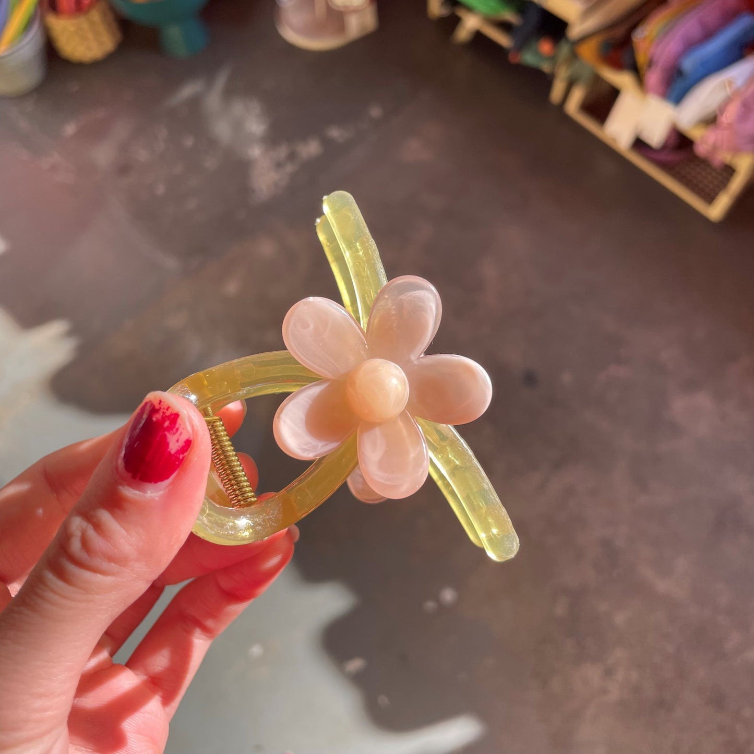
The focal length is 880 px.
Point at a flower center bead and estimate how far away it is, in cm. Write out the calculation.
Position in the image: (377, 391)
Opposite edges: (366, 421), (386, 360)
Size in pixels = √((386 - 366)² + (421 - 360)²) = 64 px
True size ≈ 1.2 cm
Distance from the camera = focal length × true size / size in pixels = 880 × 1.2 / 64 = 16.5 cm
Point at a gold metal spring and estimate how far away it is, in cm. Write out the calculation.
Position in the image: (228, 465)
Opposite edges: (206, 413), (244, 506)
Size in pixels = √((244 - 206)² + (506 - 413)²) = 100 px
True size ≈ 2.2 cm
Distance from the camera = focal length × true size / size in pixels = 880 × 2.2 / 100 = 19.4 cm
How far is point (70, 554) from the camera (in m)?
0.159
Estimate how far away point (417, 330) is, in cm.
17.7
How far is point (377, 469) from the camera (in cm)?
17.2
